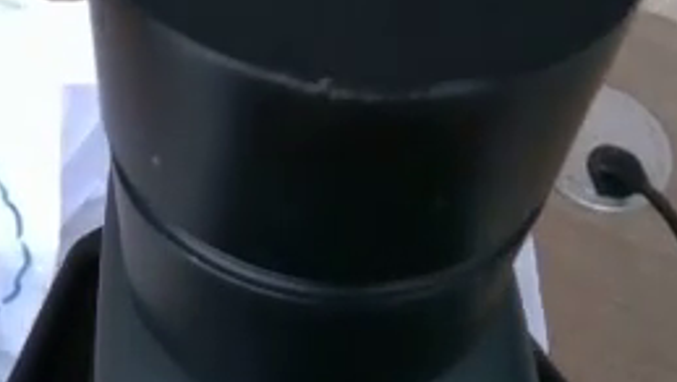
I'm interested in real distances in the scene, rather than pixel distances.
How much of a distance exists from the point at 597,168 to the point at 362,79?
1.185 ft

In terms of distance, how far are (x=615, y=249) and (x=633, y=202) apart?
0.026 meters

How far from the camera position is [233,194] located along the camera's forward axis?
0.178 feet

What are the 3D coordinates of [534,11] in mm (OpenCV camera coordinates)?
(11, -10, 53)

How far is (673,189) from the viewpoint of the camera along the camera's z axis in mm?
400

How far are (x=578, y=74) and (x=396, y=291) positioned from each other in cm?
1.8

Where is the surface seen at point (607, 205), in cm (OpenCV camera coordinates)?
(11.3, 0.8, 39.3)

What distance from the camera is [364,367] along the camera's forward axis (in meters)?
0.068

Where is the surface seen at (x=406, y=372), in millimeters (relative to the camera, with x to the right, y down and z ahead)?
(5, 15, 71)

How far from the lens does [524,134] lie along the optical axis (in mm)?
54

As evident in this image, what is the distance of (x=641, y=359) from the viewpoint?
36.1 cm

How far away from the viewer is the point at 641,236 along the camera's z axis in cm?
38.9

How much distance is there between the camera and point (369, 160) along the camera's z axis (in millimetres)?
51

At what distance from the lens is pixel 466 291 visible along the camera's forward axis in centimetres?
6.6

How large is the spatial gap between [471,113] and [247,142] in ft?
0.042

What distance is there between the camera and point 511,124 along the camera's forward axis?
0.052 metres
